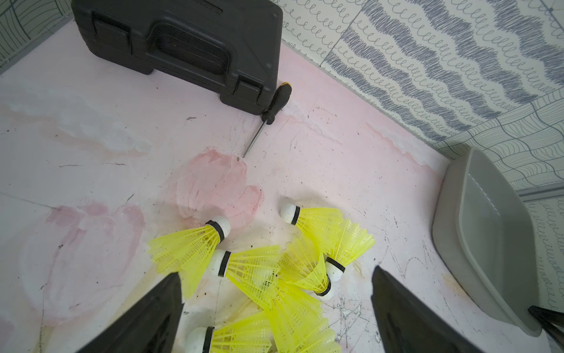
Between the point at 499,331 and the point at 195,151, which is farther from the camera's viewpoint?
the point at 499,331

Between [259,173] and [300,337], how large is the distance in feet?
0.622

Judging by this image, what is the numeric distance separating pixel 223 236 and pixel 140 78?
0.742ft

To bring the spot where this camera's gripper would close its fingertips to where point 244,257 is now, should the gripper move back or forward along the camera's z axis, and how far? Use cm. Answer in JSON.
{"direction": "forward", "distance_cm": 12.3}

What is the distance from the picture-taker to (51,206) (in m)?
0.188

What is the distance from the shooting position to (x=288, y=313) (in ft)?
0.703

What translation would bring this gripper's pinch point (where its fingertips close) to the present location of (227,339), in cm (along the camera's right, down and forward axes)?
(-5.1, 10.8, 10.4)

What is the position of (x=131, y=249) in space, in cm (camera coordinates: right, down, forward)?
(-15.0, 7.4, 20.3)

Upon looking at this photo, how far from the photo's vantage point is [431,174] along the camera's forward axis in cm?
50.1

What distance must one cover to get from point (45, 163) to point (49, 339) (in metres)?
0.147

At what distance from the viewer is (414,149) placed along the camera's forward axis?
0.506 meters

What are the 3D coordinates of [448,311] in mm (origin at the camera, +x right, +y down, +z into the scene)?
(313, 239, 361)

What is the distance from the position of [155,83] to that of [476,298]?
66.0 cm

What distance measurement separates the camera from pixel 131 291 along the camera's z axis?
193 mm

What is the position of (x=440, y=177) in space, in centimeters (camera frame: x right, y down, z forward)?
(42.4, 1.4, 51.5)

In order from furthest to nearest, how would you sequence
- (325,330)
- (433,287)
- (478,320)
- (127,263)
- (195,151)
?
(478,320), (433,287), (195,151), (325,330), (127,263)

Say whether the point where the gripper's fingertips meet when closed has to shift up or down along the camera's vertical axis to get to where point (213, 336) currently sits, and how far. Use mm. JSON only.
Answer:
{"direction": "down", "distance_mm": 100}

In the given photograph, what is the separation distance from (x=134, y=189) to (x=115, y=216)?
0.101ft

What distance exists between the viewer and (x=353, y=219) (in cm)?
34.2

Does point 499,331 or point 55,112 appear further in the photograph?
point 499,331

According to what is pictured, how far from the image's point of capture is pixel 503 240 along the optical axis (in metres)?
0.521

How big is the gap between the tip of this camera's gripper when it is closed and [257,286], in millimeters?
132

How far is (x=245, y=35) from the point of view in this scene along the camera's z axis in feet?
0.926

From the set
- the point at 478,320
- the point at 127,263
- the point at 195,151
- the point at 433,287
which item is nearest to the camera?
the point at 127,263

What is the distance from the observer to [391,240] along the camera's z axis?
360 mm

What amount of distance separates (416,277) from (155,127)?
479 millimetres

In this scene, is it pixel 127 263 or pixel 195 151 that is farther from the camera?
pixel 195 151
